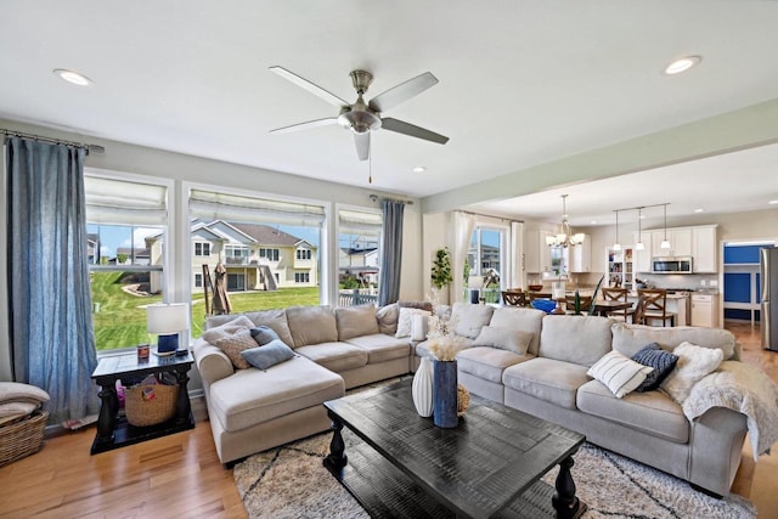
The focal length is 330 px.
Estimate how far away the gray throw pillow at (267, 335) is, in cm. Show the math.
Opposite edges: (250, 329), (281, 339)
Real span ≈ 32.4 cm
Span in pixels = √((281 − 250)² + (339 − 329)²) = 33 px
Depth = focal length × real span ÷ span in pixels = 330 × 32.4 ÷ 33 = 324.0 cm
